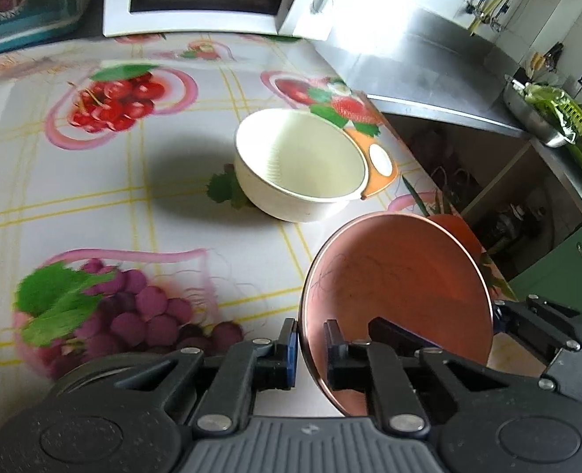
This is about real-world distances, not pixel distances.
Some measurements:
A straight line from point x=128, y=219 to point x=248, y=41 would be 43 centimeters long.
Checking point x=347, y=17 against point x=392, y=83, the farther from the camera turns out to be point x=347, y=17.
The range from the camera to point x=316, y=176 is 30 centimeters.
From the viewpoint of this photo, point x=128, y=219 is 24 centimeters away.
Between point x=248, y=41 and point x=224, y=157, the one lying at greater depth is point x=248, y=41.
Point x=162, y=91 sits 33 centimeters from the camera.
